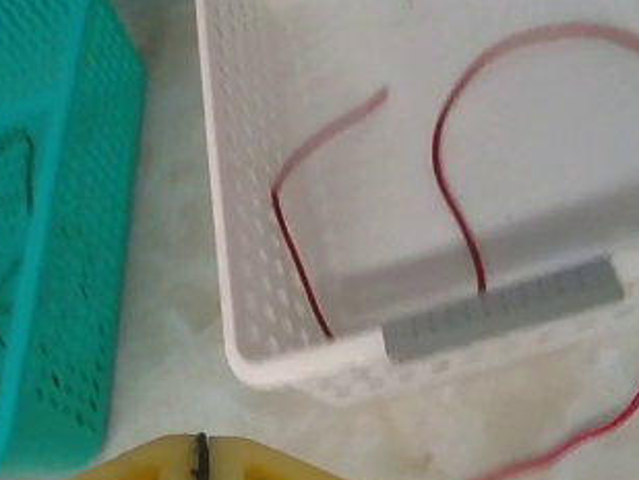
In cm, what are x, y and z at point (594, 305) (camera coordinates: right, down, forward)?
(8.8, 2.0, 28.0)

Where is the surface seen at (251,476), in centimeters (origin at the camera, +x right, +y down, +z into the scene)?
(-0.7, 2.4, 8.4)

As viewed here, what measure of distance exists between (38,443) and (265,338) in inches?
4.96

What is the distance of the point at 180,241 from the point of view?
18.76 inches

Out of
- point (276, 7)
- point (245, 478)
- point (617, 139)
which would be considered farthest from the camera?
point (276, 7)

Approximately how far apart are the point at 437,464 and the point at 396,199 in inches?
5.12

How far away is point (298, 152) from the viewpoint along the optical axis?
1.417 feet

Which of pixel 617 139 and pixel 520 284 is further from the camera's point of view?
pixel 617 139

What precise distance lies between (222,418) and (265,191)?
0.380 ft

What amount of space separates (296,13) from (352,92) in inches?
3.21

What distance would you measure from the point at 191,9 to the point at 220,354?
0.268m

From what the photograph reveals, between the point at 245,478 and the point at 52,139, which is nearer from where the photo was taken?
the point at 245,478

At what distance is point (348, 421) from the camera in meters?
0.384

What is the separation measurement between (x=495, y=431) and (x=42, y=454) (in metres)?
0.209

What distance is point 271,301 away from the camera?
0.370 m

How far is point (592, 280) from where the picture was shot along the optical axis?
0.279 m

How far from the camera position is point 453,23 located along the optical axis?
0.452m

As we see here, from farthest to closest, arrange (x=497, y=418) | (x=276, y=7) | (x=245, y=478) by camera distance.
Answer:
(x=276, y=7) > (x=497, y=418) > (x=245, y=478)

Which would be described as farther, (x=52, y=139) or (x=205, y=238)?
(x=205, y=238)

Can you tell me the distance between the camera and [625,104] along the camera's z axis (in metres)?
0.389

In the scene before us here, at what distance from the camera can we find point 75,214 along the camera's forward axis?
1.401 feet

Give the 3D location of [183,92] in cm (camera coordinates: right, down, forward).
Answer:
(-9.1, -9.9, 53.3)

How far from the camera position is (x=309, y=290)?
0.394 meters
